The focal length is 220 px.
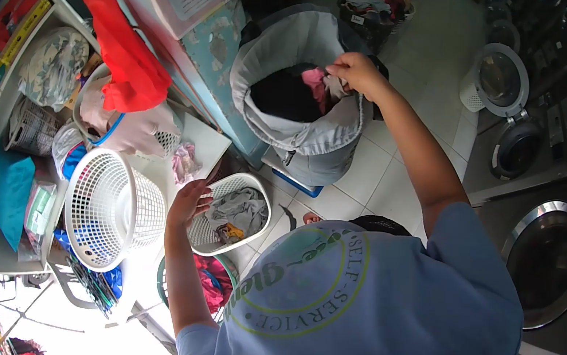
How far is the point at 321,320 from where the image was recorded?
0.630 ft

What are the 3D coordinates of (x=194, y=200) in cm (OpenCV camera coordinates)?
(-19.8, 4.9, 46.6)

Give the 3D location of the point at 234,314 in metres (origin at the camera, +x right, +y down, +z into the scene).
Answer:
(-0.060, 0.165, 0.231)

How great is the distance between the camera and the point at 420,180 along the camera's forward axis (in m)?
0.33

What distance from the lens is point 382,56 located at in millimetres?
1698

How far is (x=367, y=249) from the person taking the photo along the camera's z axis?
0.776 feet

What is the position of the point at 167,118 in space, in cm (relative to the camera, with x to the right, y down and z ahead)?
(-44.2, -22.7, 75.0)

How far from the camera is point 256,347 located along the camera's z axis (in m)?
0.18

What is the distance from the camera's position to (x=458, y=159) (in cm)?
138.2

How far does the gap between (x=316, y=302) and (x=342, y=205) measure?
3.870 ft

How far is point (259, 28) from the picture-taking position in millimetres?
425

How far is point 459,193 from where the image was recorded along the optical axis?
0.29 meters

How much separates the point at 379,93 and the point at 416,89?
1.72m

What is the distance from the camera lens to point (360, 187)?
1.38 metres

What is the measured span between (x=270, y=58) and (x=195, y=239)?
939 mm

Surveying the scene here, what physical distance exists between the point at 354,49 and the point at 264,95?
17.35 inches

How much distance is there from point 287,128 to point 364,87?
0.16m
